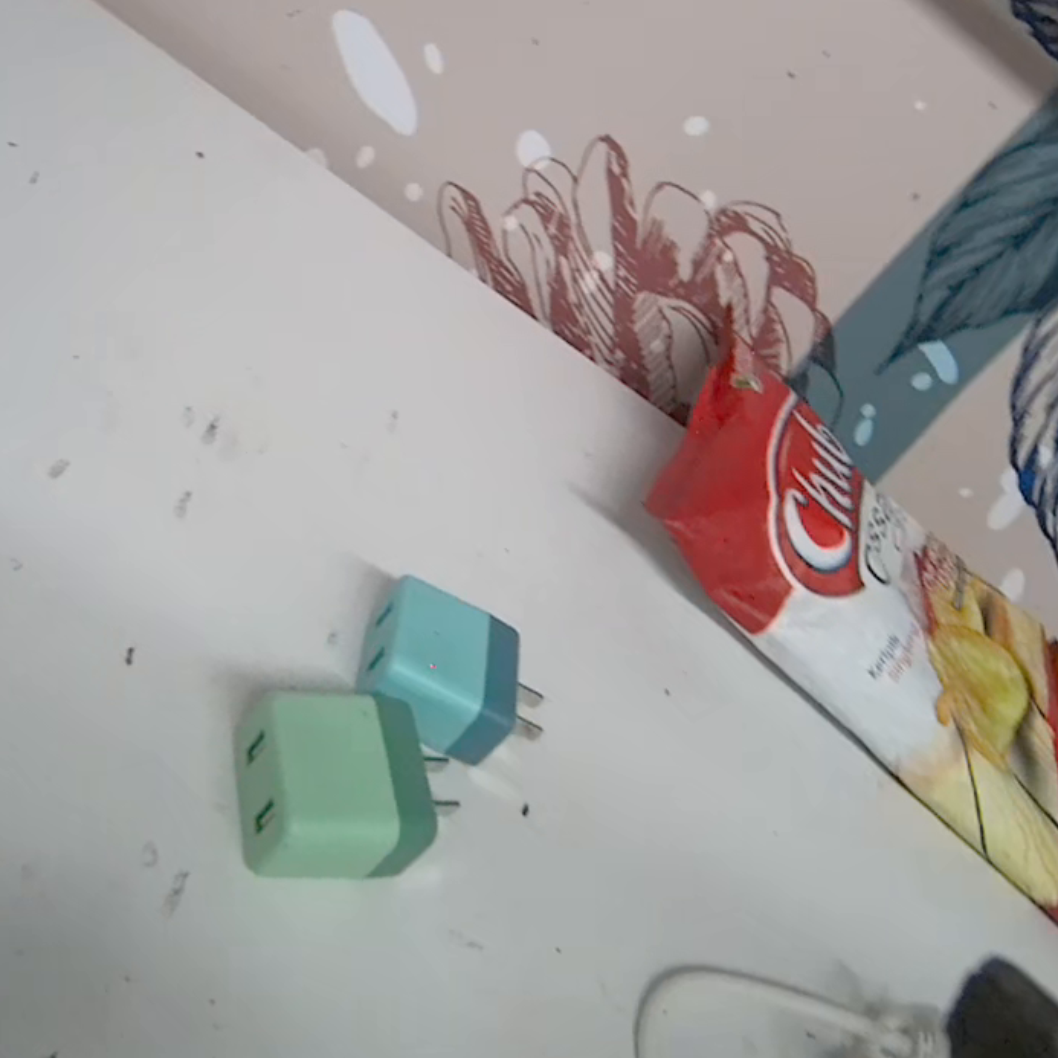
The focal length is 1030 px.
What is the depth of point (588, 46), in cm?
51.6
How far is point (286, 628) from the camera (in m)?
0.327
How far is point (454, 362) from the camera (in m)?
0.485
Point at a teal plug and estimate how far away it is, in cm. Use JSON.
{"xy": [443, 652], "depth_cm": 32.0}
